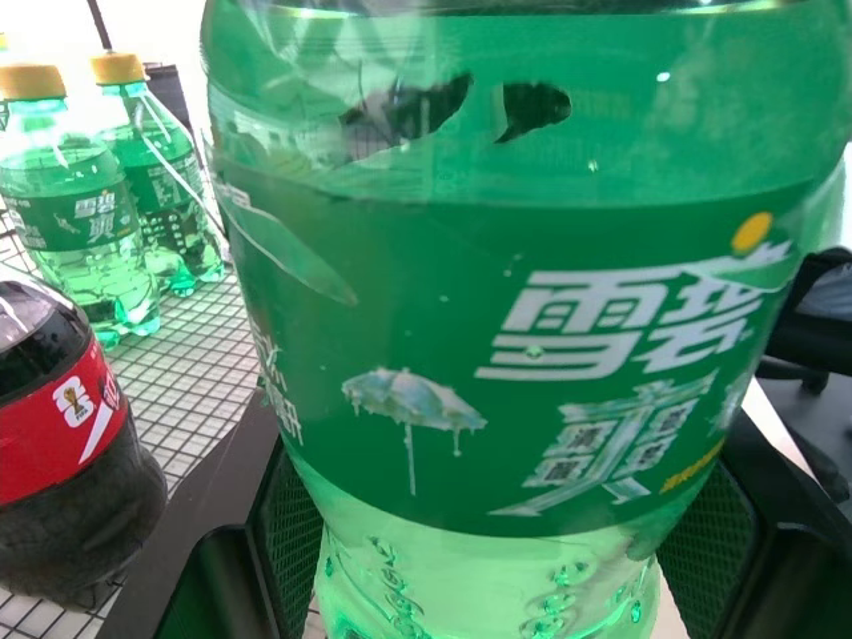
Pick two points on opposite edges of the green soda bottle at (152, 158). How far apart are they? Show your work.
Physical span ≈ 15.7 cm
Opposite edges: (109, 52), (201, 279)
Span in the image = sqrt((201 - 109)^2 + (279 - 52)^2) = 245 px
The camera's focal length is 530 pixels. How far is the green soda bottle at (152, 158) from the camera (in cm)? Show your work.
Depth = focal length * physical span / span in the image = 530 * 15.7 / 245 = 34.0 cm
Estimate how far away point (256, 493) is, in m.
0.060
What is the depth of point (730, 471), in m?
0.063
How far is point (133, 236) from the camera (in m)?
0.314
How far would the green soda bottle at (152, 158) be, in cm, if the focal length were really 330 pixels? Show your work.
Depth = focal length * physical span / span in the image = 330 * 15.7 / 245 = 21.1 cm
